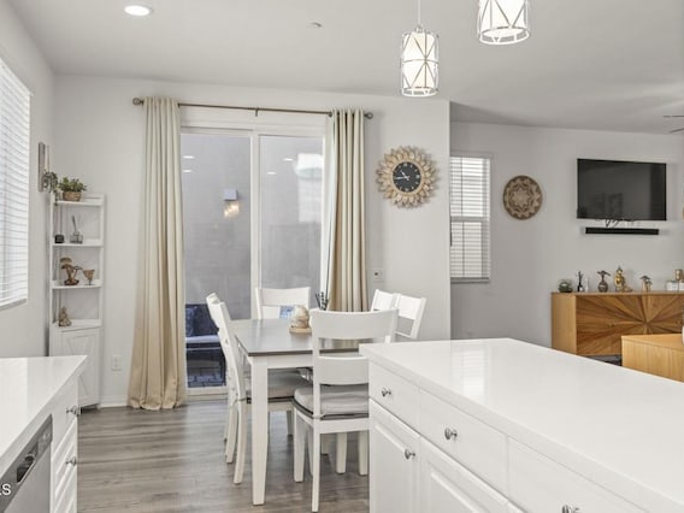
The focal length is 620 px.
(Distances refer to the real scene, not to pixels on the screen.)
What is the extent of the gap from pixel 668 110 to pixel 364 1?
4.00 metres

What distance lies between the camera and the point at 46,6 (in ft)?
11.9

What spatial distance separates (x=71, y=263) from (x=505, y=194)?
14.5 ft

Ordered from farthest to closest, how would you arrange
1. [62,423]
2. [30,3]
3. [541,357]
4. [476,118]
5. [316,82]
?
[476,118], [316,82], [30,3], [541,357], [62,423]

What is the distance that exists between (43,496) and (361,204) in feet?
13.8

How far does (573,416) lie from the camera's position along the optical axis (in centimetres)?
126

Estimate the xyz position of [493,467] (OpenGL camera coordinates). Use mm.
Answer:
(323, -452, -1336)

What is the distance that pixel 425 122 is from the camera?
18.8 ft

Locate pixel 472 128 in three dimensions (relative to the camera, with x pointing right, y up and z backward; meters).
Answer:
(1.41, 1.39, -6.76)

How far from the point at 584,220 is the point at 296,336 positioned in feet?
15.6

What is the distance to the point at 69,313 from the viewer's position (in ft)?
16.3

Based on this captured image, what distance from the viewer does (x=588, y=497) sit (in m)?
1.02

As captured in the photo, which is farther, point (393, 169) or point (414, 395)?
point (393, 169)

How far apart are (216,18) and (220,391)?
3.00 m

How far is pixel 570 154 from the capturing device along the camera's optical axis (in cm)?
704

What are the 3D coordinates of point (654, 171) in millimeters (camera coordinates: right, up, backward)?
(3635, 988, -7255)

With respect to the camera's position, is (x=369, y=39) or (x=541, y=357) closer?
(x=541, y=357)

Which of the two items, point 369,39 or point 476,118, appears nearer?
point 369,39

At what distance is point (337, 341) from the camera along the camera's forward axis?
3.21 metres

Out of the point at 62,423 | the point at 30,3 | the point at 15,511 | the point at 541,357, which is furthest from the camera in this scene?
the point at 30,3

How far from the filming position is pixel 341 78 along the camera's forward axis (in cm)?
510

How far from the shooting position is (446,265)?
18.8 ft

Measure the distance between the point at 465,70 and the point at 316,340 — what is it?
2.92 meters
